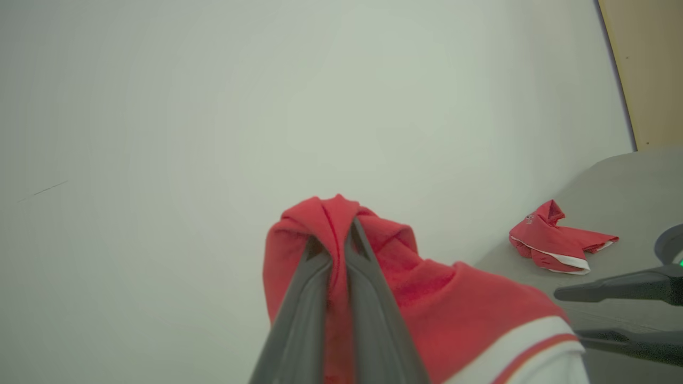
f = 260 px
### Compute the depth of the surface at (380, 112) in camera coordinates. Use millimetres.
630 mm.

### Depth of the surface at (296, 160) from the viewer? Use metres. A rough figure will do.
0.54 m, roughly.

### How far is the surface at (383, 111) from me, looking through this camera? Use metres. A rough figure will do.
The depth is 0.63 m.

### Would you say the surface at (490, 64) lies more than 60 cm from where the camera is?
Yes.

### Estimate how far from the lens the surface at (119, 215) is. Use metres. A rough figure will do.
Somewhere near 0.41 m.

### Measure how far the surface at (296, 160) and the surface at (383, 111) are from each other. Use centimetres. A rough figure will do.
25 cm

